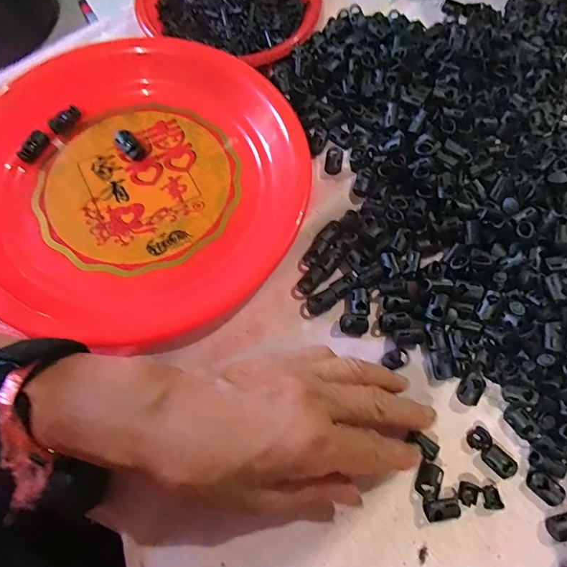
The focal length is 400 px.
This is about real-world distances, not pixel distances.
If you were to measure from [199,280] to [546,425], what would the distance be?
251mm

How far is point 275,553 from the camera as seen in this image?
233 millimetres

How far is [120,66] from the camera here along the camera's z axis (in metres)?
0.344

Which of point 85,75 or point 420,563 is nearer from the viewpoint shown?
point 420,563

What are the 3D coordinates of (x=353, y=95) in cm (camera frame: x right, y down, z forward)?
(5.9, -15.7, 33.7)

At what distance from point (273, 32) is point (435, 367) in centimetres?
31.8

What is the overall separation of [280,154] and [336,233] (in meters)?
0.077

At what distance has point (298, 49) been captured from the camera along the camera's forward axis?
35.7 centimetres

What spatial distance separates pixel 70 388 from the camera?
7.81 inches

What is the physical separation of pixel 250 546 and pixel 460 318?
200 millimetres

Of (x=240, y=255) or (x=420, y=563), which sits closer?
(x=420, y=563)

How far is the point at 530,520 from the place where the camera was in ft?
0.782

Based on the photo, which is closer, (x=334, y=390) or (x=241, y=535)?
(x=334, y=390)

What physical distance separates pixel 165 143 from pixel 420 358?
26.2cm

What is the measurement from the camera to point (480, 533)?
237 millimetres

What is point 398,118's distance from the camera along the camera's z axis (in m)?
0.324

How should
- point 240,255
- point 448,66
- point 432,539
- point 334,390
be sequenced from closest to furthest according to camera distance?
point 334,390
point 432,539
point 240,255
point 448,66

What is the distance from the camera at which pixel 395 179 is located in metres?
0.312

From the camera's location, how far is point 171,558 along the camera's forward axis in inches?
9.20

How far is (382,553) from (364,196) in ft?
0.803

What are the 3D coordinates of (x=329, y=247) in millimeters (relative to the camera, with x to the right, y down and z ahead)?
(35, -27, 304)

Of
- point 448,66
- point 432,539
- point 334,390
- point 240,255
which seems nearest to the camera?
point 334,390

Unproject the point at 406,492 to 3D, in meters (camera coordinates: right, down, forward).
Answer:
(0.077, 0.131, 0.244)
